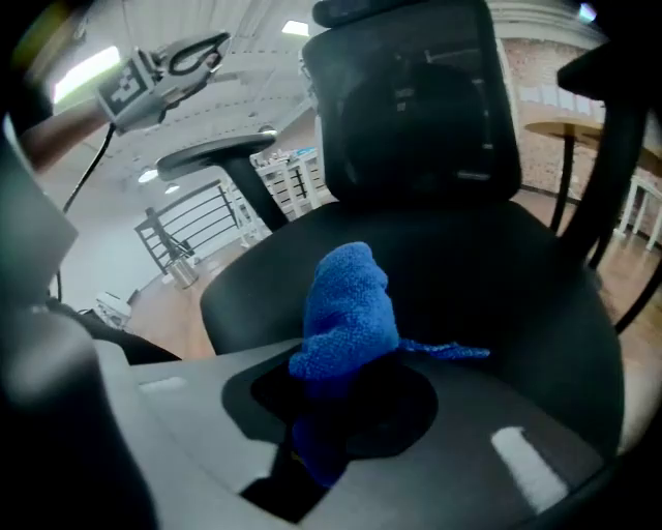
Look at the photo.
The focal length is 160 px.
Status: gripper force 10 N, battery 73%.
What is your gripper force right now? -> 10 N
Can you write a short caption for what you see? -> A blue cloth stands crumpled in front of a black office chair in a bright room with a white ceiling.
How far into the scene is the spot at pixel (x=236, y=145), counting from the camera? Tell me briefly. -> Depth: 21.0 cm.
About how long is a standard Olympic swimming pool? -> An Olympic swimming pool is 50 metres long.
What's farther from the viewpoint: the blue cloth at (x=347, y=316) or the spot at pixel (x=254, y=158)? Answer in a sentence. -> The spot at pixel (x=254, y=158) is farther.
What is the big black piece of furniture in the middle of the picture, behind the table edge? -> An office chair
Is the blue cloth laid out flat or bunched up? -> The blue cloth is bunched up.
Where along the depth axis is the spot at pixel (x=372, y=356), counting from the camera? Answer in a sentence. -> I'd say 7.3 cm.
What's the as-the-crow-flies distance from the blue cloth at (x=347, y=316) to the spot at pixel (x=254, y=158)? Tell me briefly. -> Estimated: 188.6 cm.
